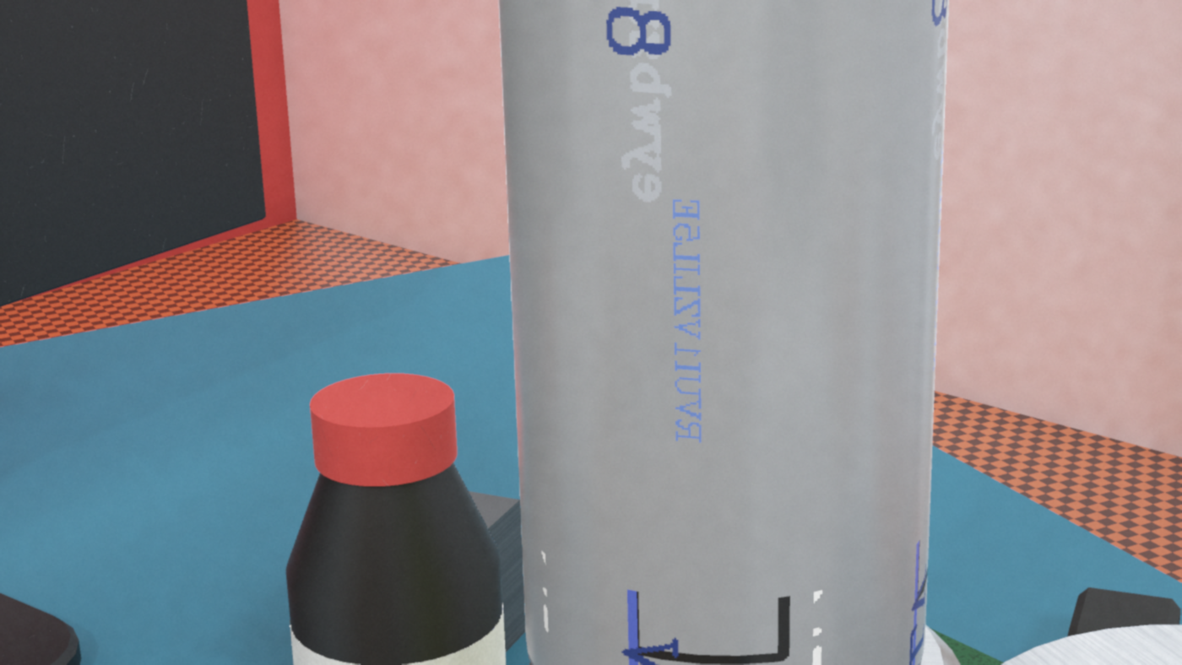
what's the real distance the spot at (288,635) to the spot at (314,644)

16.4 centimeters

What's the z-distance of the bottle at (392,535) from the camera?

39.1 centimeters

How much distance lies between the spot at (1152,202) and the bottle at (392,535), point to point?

263.7 centimeters

